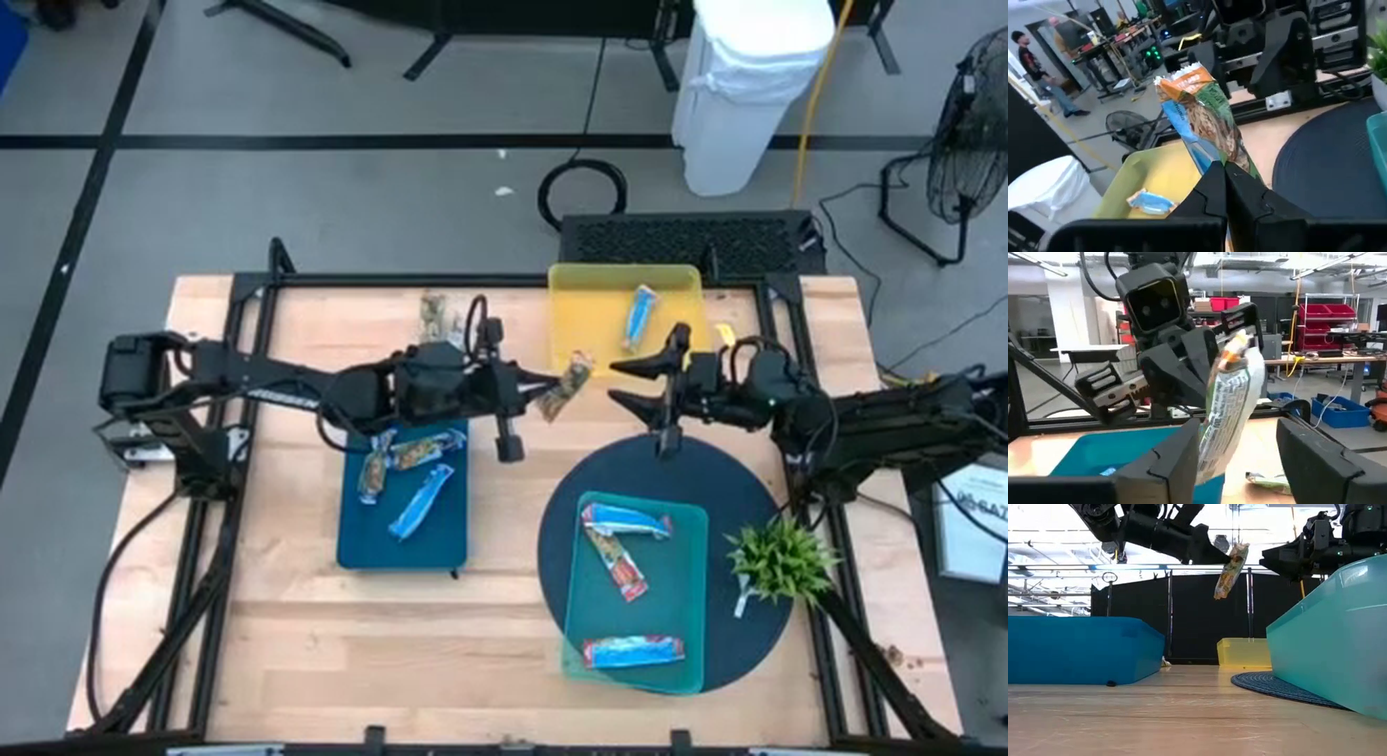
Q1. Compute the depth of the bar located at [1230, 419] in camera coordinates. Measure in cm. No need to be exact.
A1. Around 14 centimetres.

